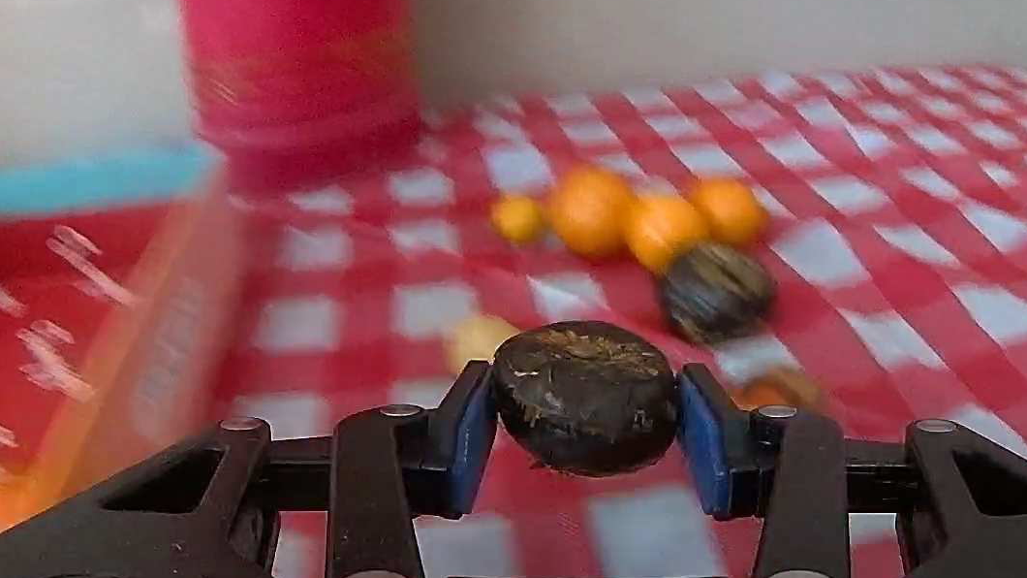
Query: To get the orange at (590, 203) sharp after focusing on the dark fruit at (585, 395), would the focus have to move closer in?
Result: no
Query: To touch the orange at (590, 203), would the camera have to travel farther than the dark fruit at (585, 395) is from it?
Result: yes
